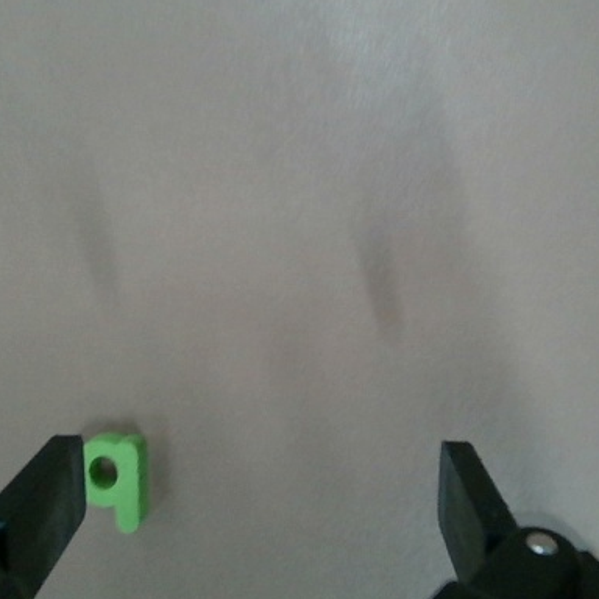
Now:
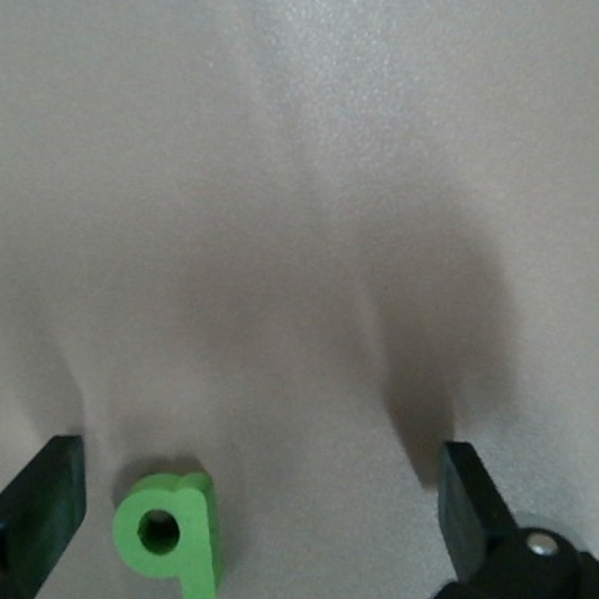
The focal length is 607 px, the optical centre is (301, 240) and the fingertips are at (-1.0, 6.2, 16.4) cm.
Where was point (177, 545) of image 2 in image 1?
[115, 483]
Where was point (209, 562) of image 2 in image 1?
[137, 498]
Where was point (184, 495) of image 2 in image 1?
[123, 448]
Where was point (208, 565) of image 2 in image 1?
[135, 500]
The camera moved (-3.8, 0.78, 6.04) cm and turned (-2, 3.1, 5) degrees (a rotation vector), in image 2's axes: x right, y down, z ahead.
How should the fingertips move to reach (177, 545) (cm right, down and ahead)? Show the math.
In image 1: (115, 483)
Lens distortion: small
Without the rotation = (115, 483) rotated by (2, -3.1, -5) degrees = (103, 479)
Shift in x = 103 - 177 = -74 px
Pixels from centre = 103 - 301 = -198 px
Depth = (focal length * move right - pixels from centre * move ahead) / shift = (607 * (-3.8) - (-198) * 6.04) / (-74) = (-2306.6 - (-1195.92)) / (-74) = -1110.68 / (-74) = 15.0 cm
Right of the camera = (x - centre x) * depth / focal length = (177 - 301) * 15.0 / 607 = -3.1 cm
Down from the camera = (y - centre y) * depth / focal length = (545 - 240) * 15.0 / 607 = 7.5 cm
From the fingertips = (right, down, depth) - fingertips = (-3.1, 7.5, 15.0) - (-1.0, 6.2, 16.4) = (-2.1, 1.3, -1.4) cm
Between the fingers? maybe
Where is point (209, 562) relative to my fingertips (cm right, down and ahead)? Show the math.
In image 1: (137, 498)
Lens distortion: small
Without the rotation = (137, 498) rotated by (2, -3.1, -5) degrees = (126, 492)
Shift in x = 126 - 209 = -83 px
Pixels from centre = 126 - 301 = -175 px
Depth = (focal length * move right - pixels from centre * move ahead) / shift = (607 * (-3.8) - (-175) * 6.04) / (-83) = (-2306.6 - (-1057)) / (-83) = -1249.6 / (-83) = 15.1 cm
Right of the camera = (x - centre x) * depth / focal length = (209 - 301) * 15.1 / 607 = -2.3 cm
Down from the camera = (y - centre y) * depth / focal length = (562 - 240) * 15.1 / 607 = 8.0 cm
From the fingertips = (right, down, depth) - fingertips = (-2.3, 8.0, 15.1) - (-1.0, 6.2, 16.4) = (-1.3, 1.8, -1.3) cm
Between the fingers? maybe
